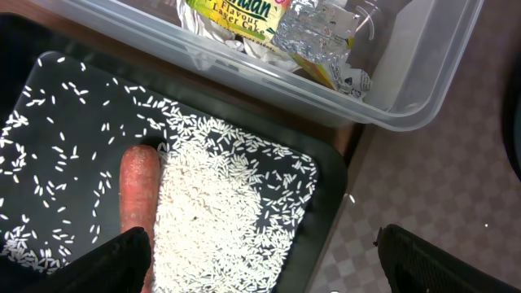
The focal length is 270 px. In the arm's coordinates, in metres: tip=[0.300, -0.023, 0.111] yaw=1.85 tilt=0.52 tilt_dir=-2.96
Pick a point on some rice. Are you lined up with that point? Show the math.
Rice: pixel (220, 212)
Spot straight below the gripper: (252, 198)
Error right in the image ≈ -0.026 m
Error up in the image ≈ -0.011 m
Image right, in the arm's axes = (cos(yaw), sin(yaw)) = (cos(1.85), sin(1.85)) = (-0.276, 0.961)
Image up, in the arm's axes = (-sin(yaw), cos(yaw)) = (-0.961, -0.276)
Move = error right × image right + error up × image up = -0.026 × (-0.276, 0.961) + (-0.011) × (-0.961, -0.276) = (0.018, -0.022) m
New position = tip + move = (0.300, -0.023) + (0.018, -0.022) = (0.318, -0.045) m
Length of the move = √(0.018² + (-0.022)²) = 0.028 m
Lined up (within 0.02 m)? 0.028 ≥ 0.02, so no
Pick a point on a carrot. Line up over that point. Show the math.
Carrot: pixel (138, 191)
Spot straight below the gripper: (252, 198)
Error right in the image ≈ -0.081 m
Error up in the image ≈ 0.008 m
Image right, in the arm's axes = (cos(yaw), sin(yaw)) = (cos(1.85), sin(1.85)) = (-0.276, 0.961)
Image up, in the arm's axes = (-sin(yaw), cos(yaw)) = (-0.961, -0.276)
Move = error right × image right + error up × image up = -0.081 × (-0.276, 0.961) + 0.008 × (-0.961, -0.276) = (0.015, -0.080) m
New position = tip + move = (0.300, -0.023) + (0.015, -0.080) = (0.315, -0.103) m
Length of the move = √(0.015² + (-0.080)²) = 0.081 m
Already lined up (within 0.02 m)? 0.081 ≥ 0.02, so no
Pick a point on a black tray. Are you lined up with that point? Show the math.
Black tray: pixel (48, 122)
Spot straight below the gripper: (252, 198)
Error right in the image ≈ -0.165 m
Error up in the image ≈ 0.060 m
Image right, in the arm's axes = (cos(yaw), sin(yaw)) = (cos(1.85), sin(1.85)) = (-0.276, 0.961)
Image up, in the arm's axes = (-sin(yaw), cos(yaw)) = (-0.961, -0.276)
Move = error right × image right + error up × image up = -0.165 × (-0.276, 0.961) + 0.060 × (-0.961, -0.276) = (-0.012, -0.175) m
New position = tip + move = (0.300, -0.023) + (-0.012, -0.175) = (0.288, -0.198) m
Length of the move = √((-0.012)² + (-0.175)²) = 0.175 m
Lined up (within 0.02 m)? 0.175 ≥ 0.02, so no
